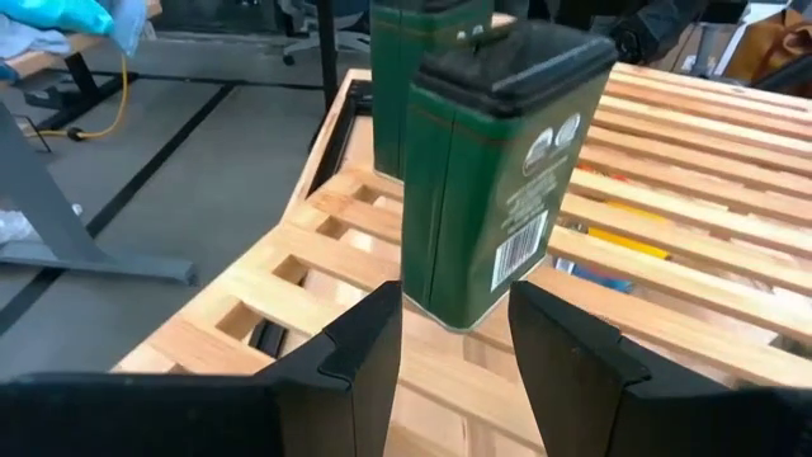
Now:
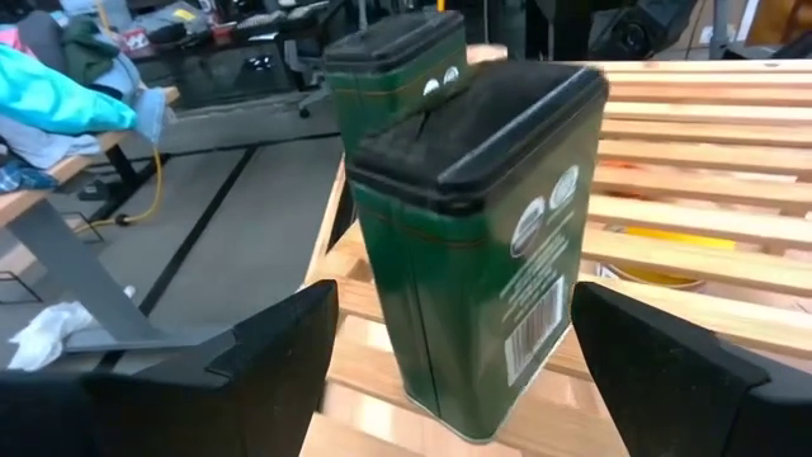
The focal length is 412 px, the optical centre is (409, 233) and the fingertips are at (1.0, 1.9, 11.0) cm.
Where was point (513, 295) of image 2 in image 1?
[513, 208]
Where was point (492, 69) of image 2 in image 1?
[525, 25]
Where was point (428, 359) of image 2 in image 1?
[435, 248]
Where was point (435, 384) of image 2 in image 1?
[435, 271]
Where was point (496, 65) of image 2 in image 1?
[528, 23]
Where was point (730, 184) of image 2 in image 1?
[691, 180]
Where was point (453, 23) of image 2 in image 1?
out of view
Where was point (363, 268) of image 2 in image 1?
[366, 192]
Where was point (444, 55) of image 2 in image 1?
[477, 12]
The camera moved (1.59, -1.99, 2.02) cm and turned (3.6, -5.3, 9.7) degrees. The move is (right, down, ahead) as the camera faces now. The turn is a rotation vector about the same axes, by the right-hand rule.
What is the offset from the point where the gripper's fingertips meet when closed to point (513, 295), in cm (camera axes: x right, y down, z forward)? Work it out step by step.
Match in image 1: (513, 208)
Lens distortion: small
With the camera's turn undone = (513, 208) rotated by (-3.6, 5.3, -9.7) degrees = (550, 213)
Disparity in y = 213 - 295 = -82 px
Pixels from centre = 213 - 233 = -20 px
Depth = (focal length * move down - pixels from centre * move ahead) / disparity = (412 * (-1.99) - (-20) * 2.02) / (-82) = (-819.88 - (-40.4)) / (-82) = -779.48 / (-82) = 9.5 cm
Right of the camera = (x - centre x) * depth / focal length = (513 - 409) * 9.5 / 412 = 2.4 cm
Down from the camera = (y - centre y) * depth / focal length = (295 - 233) * 9.5 / 412 = 1.4 cm
From the fingertips = (right, down, depth) - fingertips = (2.4, 1.4, 9.5) - (1.0, 1.9, 11.0) = (1.4, -0.5, -1.5) cm
Between the fingers? yes
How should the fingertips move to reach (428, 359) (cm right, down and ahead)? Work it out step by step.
Match in image 1: (435, 248)
Lens distortion: small
With the camera's turn undone = (435, 248) rotated by (-3.6, 5.3, -9.7) degrees = (478, 266)
Disparity in y = 266 - 359 = -93 px
Pixels from centre = 266 - 233 = 33 px
Depth = (focal length * move down - pixels from centre * move ahead) / disparity = (412 * (-1.99) - 33 * 2.02) / (-93) = (-819.88 - 66.66) / (-93) = -886.54 / (-93) = 9.5 cm
Right of the camera = (x - centre x) * depth / focal length = (428 - 409) * 9.5 / 412 = 0.4 cm
Down from the camera = (y - centre y) * depth / focal length = (359 - 233) * 9.5 / 412 = 2.9 cm
From the fingertips = (right, down, depth) - fingertips = (0.4, 2.9, 9.5) - (1.0, 1.9, 11.0) = (-0.6, 1.0, -1.5) cm
Between the fingers? yes
